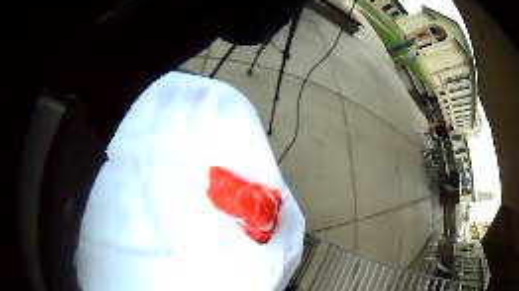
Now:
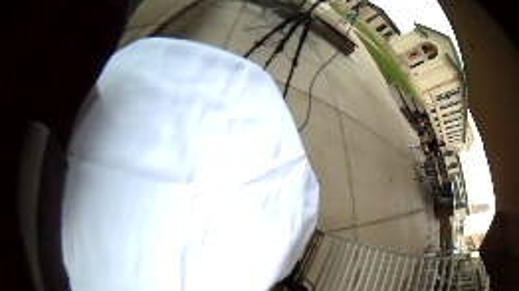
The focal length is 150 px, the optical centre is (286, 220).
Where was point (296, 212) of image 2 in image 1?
[277, 262]
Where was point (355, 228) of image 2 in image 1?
[355, 223]
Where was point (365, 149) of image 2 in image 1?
[369, 137]
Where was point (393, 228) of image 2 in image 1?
[395, 219]
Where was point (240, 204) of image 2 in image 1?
[220, 268]
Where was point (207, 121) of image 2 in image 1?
[171, 185]
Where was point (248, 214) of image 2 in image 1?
[228, 276]
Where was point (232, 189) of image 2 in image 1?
[210, 255]
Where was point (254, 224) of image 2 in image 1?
[235, 283]
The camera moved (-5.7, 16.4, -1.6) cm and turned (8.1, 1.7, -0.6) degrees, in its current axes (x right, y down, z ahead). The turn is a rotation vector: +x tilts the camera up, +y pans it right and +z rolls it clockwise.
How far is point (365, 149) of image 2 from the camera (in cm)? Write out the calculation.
In image 1: (369, 137)
Lens distortion: too large to triangulate
Depth by eye ≈ 184.4 cm
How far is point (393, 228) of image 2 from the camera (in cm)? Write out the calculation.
In image 1: (395, 219)
Lens distortion: too large to triangulate
Depth by eye ≈ 217.4 cm
